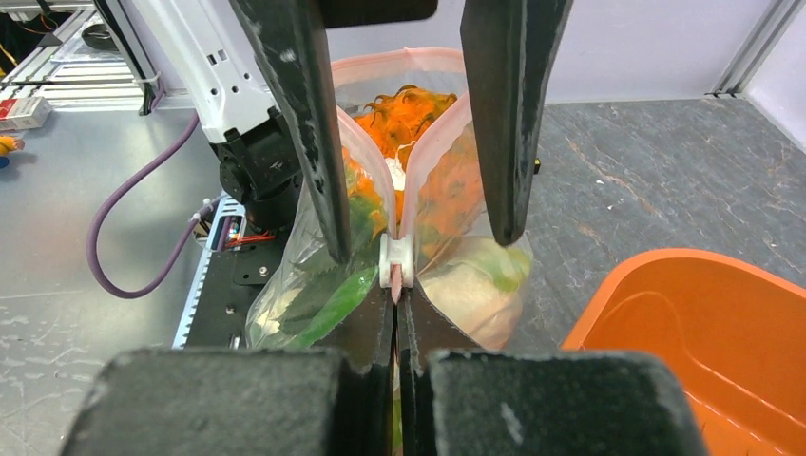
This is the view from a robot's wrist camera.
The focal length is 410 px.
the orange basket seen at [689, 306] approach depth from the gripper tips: 0.064 m.
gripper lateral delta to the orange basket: Right 0.214 m.
